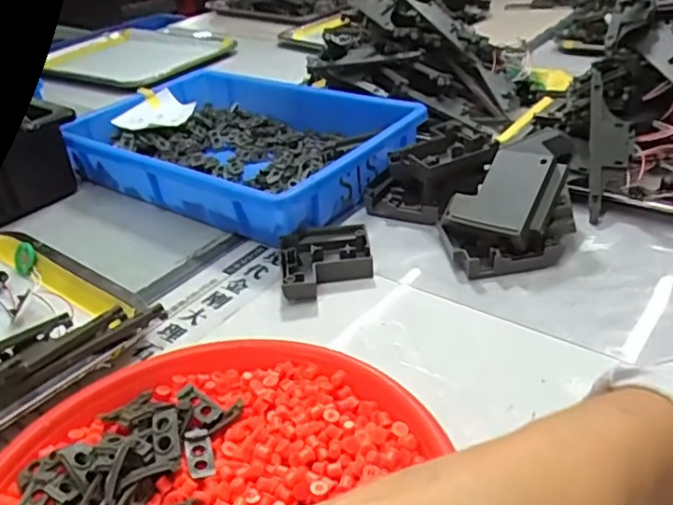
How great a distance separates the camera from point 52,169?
0.673 m

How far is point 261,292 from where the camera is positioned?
1.653 feet

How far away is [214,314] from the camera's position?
0.485m

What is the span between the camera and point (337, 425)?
34.8cm

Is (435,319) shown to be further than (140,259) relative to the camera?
No

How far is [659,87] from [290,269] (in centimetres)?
38.6

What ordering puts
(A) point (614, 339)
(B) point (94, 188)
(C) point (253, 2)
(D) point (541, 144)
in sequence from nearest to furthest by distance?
1. (A) point (614, 339)
2. (D) point (541, 144)
3. (B) point (94, 188)
4. (C) point (253, 2)

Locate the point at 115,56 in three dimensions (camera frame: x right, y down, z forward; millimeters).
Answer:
(-474, -420, 1318)

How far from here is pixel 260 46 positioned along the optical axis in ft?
3.915

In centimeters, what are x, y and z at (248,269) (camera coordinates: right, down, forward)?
(-7.7, 1.5, 53.7)

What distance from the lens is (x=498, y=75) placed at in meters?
0.778

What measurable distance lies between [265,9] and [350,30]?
65.1cm

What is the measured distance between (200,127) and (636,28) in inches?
19.72

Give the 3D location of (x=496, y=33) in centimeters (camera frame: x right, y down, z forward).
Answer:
(33.9, -46.5, 130.6)

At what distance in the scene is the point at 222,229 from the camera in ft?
1.961

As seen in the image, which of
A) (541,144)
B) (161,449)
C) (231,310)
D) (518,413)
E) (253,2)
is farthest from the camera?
(253,2)

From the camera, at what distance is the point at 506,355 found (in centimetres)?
41.4

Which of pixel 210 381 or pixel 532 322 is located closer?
pixel 210 381

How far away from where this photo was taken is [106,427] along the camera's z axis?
0.364 m

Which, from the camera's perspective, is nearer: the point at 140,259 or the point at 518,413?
the point at 518,413

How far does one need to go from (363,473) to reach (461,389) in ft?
0.336

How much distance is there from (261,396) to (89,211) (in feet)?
1.268

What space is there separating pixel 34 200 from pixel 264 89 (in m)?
0.310
